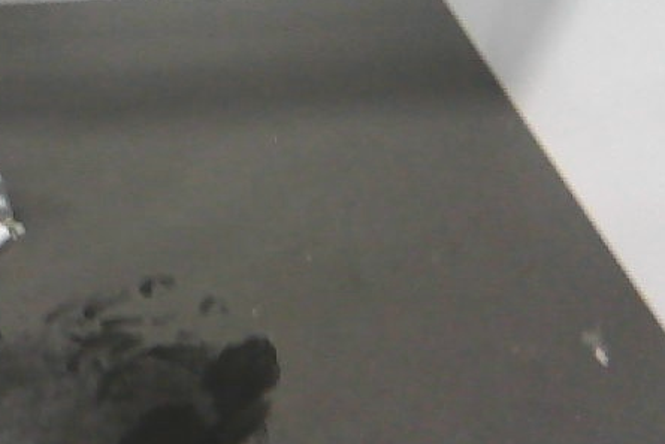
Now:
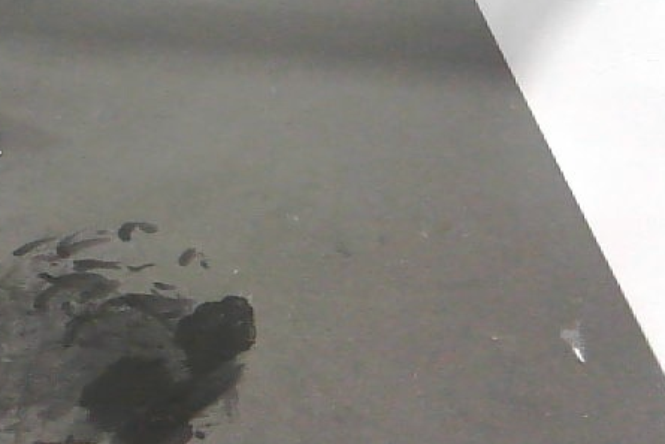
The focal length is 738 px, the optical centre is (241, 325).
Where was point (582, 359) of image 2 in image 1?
[605, 361]
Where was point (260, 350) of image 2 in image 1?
[285, 386]
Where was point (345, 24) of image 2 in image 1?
[339, 67]
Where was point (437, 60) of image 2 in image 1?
[431, 90]
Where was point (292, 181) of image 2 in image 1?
[301, 221]
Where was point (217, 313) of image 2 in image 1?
[241, 355]
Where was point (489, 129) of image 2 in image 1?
[489, 148]
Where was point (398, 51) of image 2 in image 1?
[392, 86]
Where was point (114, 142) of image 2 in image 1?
[129, 205]
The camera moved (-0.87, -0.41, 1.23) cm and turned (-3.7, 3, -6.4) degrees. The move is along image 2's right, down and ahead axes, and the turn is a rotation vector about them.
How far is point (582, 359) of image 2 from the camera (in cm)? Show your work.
In image 1: (605, 361)
Lens distortion: small
Corrected for the turn = (605, 361) rotated by (3.7, -3, 6.4) degrees = (554, 350)
Shift in x = 554 − 582 = -28 px
Pixels from centre = 554 − 241 = 313 px
Depth = (focal length × move right − pixels from centre × move ahead) / shift = (738 × (-0.87) − 313 × 1.23) / (-28) = (-642.06 − 384.99) / (-28) = -1027.05 / (-28) = 36.7 cm
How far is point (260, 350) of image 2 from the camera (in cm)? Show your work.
In image 1: (285, 386)
Lens distortion: small
Corrected for the turn = (285, 386) rotated by (3.7, -3, 6.4) degrees = (242, 341)
Shift in x = 242 − 260 = -18 px
Pixels from centre = 242 − 241 = 1 px
Depth = (focal length × move right − pixels from centre × move ahead) / shift = (738 × (-0.87) − 1 × 1.23) / (-18) = (-642.06 − 1.23) / (-18) = -643.29 / (-18) = 35.7 cm
